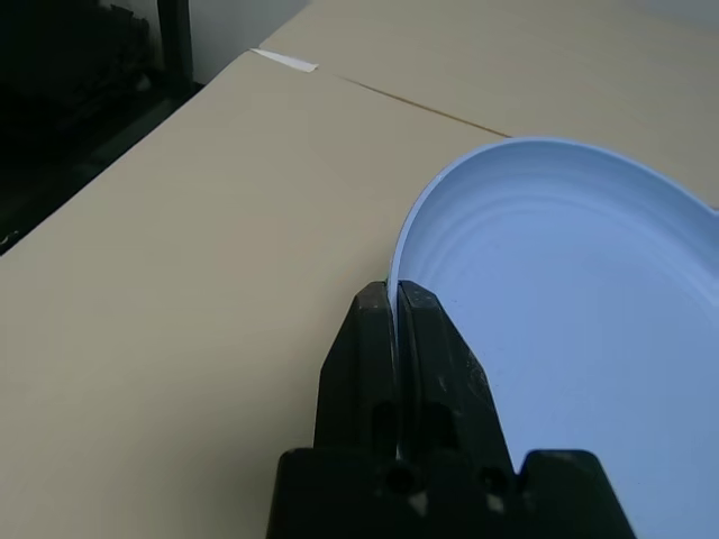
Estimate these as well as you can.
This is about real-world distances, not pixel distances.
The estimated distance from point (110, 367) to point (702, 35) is 95.6 cm.
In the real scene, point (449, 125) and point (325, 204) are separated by 16.1 cm, point to point.
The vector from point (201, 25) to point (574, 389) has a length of 157.8 cm.
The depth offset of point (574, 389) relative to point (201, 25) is -122.2 cm.
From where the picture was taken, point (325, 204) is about 27.7 cm away.
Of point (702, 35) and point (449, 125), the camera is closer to point (449, 125).
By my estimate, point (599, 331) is 17.2 cm from the camera.
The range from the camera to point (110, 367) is 18.3 cm.
